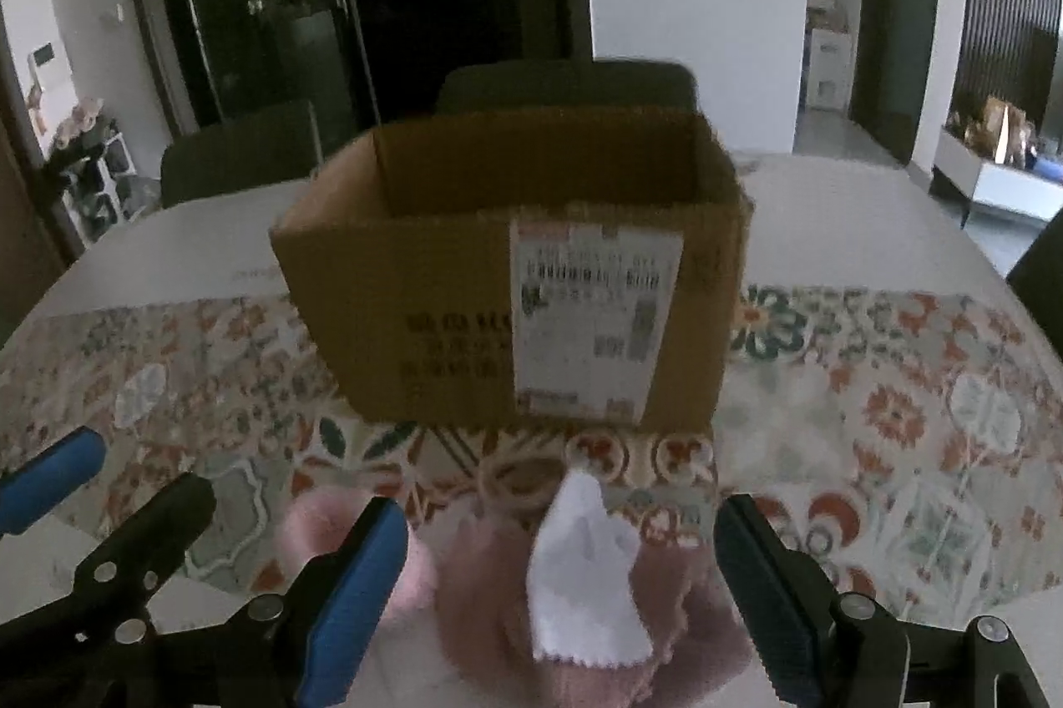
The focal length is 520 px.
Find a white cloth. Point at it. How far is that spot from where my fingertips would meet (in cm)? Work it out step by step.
Where the fingertips would meet: pixel (563, 506), depth ≈ 12.9 cm
White cloth: pixel (582, 605), depth ≈ 20.3 cm
Ahead = object depth - fingertip depth = 20.3 - 12.9 = 7.4 cm
Right of the fingertips ≈ 0.9 cm
Down from the fingertips ≈ 6.6 cm
Total distance = sqrt(ahead^2 + right^2 + down^2) = sqrt(7.4^2 + 0.9^2 + 6.6^2) = 10.0 cm
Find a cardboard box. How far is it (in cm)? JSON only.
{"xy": [609, 220], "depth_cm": 20.6}
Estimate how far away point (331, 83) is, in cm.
142.6
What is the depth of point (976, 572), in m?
0.212
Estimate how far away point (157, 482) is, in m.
0.304
